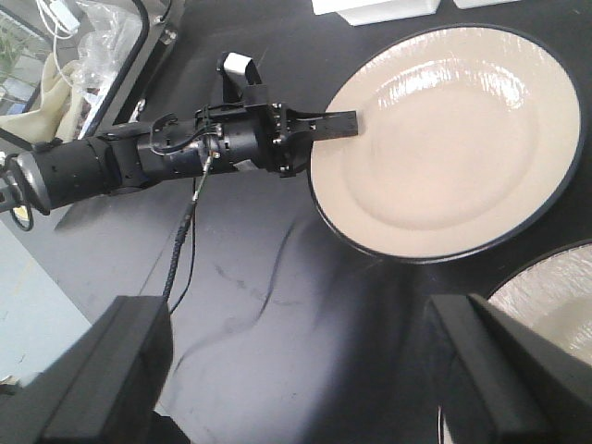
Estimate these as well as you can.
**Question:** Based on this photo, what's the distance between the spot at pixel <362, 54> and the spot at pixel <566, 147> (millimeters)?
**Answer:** They're about 334 mm apart.

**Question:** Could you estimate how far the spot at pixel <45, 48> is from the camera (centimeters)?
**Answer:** Approximately 132.7 cm.

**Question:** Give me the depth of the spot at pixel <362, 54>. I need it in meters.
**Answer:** Maybe 0.590 m.

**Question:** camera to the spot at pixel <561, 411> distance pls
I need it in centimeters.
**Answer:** Around 7.1 cm.

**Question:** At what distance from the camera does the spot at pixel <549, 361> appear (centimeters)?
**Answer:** Around 7.7 cm.

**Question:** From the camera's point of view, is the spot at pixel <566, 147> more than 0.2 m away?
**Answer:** Yes.

